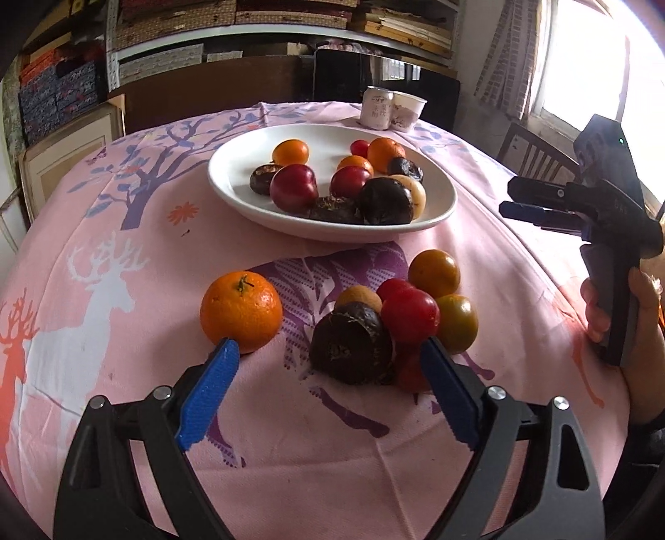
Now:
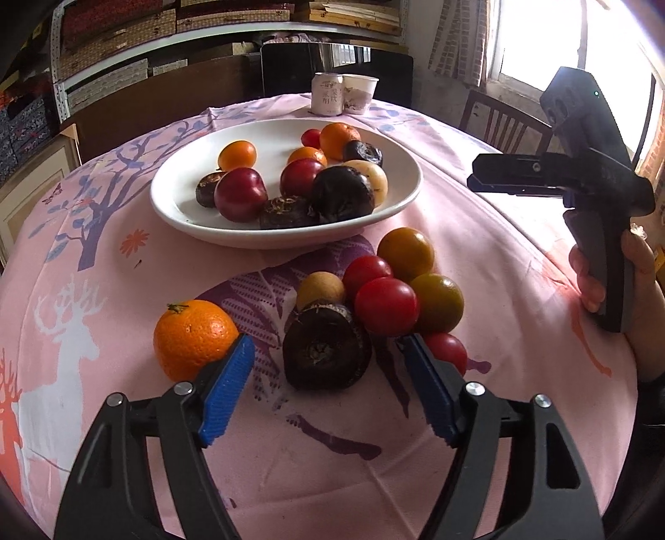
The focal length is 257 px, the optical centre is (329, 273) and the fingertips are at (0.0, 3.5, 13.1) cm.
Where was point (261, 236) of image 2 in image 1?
[310, 226]
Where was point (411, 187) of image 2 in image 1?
[446, 206]
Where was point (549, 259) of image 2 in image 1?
[561, 292]
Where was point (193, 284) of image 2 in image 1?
[238, 260]
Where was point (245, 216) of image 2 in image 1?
[297, 207]
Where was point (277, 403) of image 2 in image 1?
[303, 374]
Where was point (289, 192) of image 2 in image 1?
[339, 193]
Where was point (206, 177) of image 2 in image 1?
[262, 166]
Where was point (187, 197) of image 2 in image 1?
[241, 182]
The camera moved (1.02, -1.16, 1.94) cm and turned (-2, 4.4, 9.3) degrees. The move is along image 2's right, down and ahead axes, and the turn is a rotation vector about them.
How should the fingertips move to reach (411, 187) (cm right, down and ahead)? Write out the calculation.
Same point in image 1: (446, 206)
Lens distortion: too large to triangulate
Depth by eye ≈ 20.0 cm
Right of the camera ≈ 6.9 cm
Down from the camera ≈ -7.3 cm
From the fingertips = (right, down, depth) - fingertips = (6.9, -7.3, 20.0) - (0.0, 3.5, 13.1) = (6.9, -10.8, 6.9) cm
Between the fingers? no
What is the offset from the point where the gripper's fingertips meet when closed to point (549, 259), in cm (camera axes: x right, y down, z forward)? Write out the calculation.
Same point in image 1: (561, 292)
Lens distortion: too large to triangulate
Depth by eye ≈ 19.2 cm
Right of the camera ≈ 22.8 cm
Down from the camera ≈ -1.4 cm
From the fingertips = (right, down, depth) - fingertips = (22.8, -1.4, 19.2) - (0.0, 3.5, 13.1) = (22.8, -4.9, 6.1) cm
Between the fingers? no
